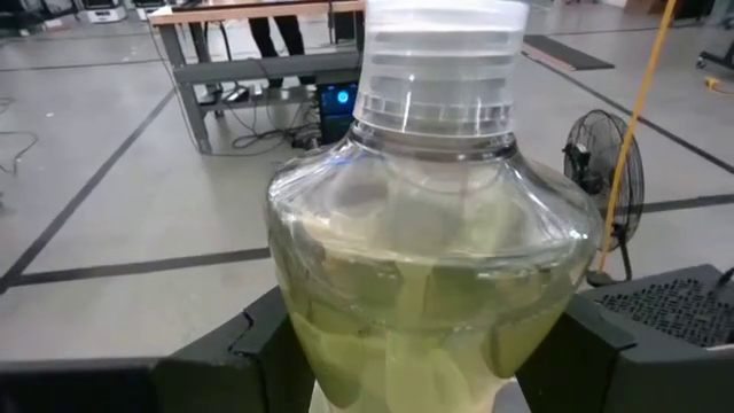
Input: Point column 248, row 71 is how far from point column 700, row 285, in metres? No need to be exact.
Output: ~2.30 metres
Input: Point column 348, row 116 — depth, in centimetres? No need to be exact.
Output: ~225 centimetres
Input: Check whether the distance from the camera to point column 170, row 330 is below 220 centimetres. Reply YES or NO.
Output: YES
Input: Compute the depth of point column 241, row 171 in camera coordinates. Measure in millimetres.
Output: ~2273 millimetres
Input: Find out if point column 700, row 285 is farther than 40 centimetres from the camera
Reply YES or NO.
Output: YES
